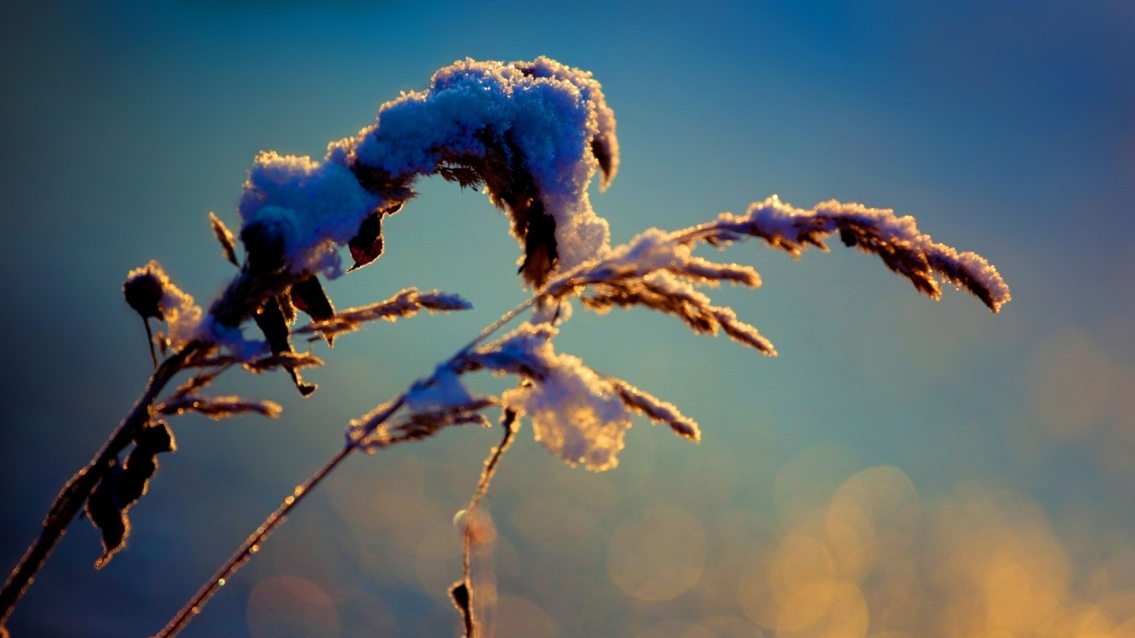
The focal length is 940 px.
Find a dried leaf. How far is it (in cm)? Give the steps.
Pixel: (108, 515)
Opposite edges: (105, 470), (108, 563)
Apparent size = sqrt((108 - 105)^2 + (563 - 470)^2) = 93 px
Actual size ≈ 1.4 cm
Distance from the camera = focal length * actual size / apparent size = 940 * 1.4 / 93 = 14.2 cm
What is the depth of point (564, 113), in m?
0.16
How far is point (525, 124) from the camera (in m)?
0.16
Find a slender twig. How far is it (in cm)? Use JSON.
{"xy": [257, 539], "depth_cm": 14.1}
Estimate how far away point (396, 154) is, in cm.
14.9
